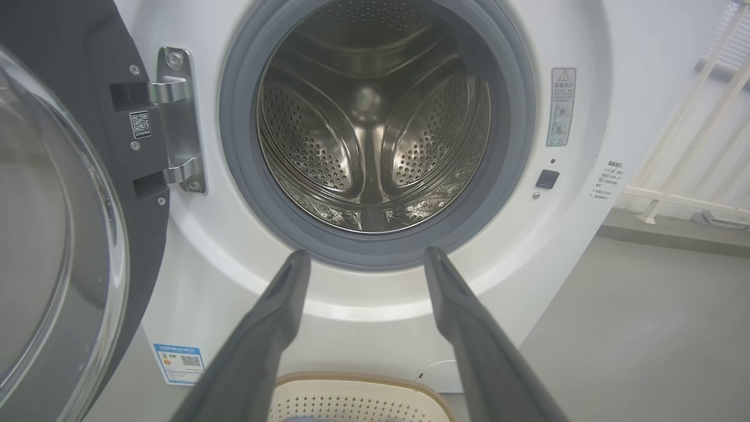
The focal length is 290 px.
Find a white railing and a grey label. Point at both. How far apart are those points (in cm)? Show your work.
White railing: at (683, 167), depth ≈ 113.2 cm
Grey label: at (563, 74), depth ≈ 26.8 cm
Offset in the image plane ≈ 110.3 cm
Depth offset = 113.2 - 26.8 = 86.4 cm
Distance = sqrt(offset in the image plane^2 + depth offset^2) = sqrt(110.3^2 + 86.4^2) = 140.1 cm
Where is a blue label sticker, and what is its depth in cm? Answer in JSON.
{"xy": [180, 359], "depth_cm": 41.5}
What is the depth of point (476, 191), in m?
0.35
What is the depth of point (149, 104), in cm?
21.7
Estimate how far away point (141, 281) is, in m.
0.25
